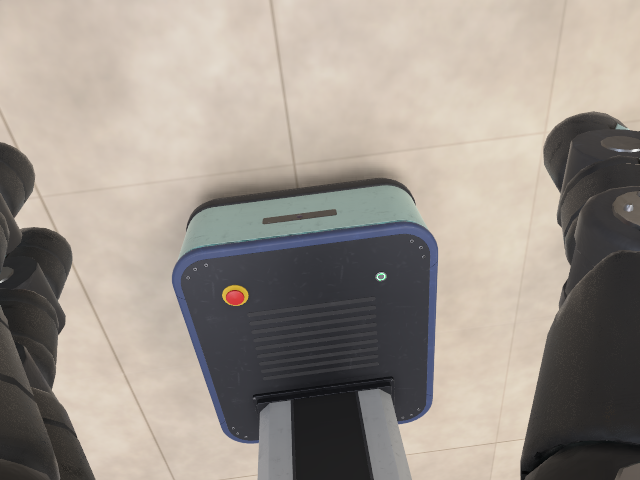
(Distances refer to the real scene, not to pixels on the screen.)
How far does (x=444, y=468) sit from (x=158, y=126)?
147.6cm

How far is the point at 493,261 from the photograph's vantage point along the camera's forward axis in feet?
3.901

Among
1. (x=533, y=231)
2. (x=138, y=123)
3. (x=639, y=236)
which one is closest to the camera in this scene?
(x=639, y=236)

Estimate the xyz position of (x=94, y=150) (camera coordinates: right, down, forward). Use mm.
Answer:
(-463, -184, 959)

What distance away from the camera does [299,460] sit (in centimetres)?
87.2

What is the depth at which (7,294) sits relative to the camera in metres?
0.122

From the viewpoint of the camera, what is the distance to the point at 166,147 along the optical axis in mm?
968

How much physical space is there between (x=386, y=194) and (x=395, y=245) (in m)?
0.132

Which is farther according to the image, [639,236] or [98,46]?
[98,46]

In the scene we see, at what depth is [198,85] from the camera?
0.908 meters

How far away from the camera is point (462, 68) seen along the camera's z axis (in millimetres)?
930

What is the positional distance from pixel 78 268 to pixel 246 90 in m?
0.589

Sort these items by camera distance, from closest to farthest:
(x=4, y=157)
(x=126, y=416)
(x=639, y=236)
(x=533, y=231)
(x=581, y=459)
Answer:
1. (x=581, y=459)
2. (x=639, y=236)
3. (x=4, y=157)
4. (x=533, y=231)
5. (x=126, y=416)

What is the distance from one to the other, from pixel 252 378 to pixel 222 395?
81 mm

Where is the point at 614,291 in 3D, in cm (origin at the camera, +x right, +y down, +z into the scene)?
(4.7, 0.8, 7.5)

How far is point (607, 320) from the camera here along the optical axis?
0.231 ft

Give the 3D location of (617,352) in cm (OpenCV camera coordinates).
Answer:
(4.1, 1.5, 6.4)

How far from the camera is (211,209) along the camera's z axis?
93.8 centimetres

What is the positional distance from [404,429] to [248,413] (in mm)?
695

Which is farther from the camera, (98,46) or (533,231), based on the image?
(533,231)

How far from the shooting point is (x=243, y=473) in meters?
1.581

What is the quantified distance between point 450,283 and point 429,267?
38.9cm

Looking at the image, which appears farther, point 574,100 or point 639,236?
point 574,100
